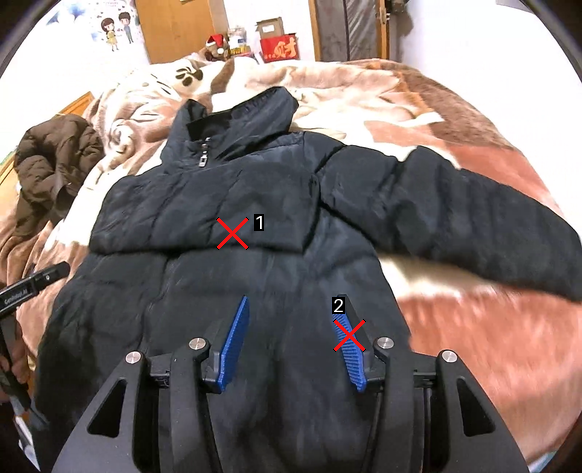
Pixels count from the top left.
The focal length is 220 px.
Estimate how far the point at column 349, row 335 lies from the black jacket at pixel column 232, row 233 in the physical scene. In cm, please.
Approximately 18.8 cm.
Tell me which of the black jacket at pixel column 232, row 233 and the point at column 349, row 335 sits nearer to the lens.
The point at column 349, row 335.
